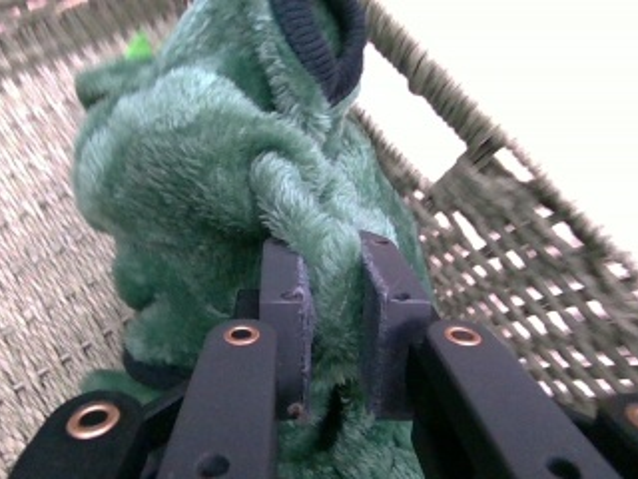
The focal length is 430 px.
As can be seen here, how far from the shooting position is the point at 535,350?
0.623 ft

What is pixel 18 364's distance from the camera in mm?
187

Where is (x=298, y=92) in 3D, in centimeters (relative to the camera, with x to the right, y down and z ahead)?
(-0.5, -3.7, 11.0)

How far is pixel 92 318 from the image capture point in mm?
201

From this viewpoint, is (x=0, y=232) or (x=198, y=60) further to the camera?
(x=0, y=232)

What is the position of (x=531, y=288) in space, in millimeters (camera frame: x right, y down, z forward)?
(80, 19, 170)

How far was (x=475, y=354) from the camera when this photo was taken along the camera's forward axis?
0.069 metres

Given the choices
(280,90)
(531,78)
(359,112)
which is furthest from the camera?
(531,78)

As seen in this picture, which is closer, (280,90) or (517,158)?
(280,90)

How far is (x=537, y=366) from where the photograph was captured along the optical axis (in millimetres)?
195

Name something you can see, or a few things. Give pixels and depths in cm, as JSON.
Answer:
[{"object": "basket wall", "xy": [503, 230], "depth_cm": 16.2}]

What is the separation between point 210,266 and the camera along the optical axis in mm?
116

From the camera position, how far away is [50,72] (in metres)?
0.239

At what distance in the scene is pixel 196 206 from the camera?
104 millimetres

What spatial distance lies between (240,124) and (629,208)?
0.949ft

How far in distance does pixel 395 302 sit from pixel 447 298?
15.0 centimetres

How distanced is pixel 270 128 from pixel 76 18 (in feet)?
0.779
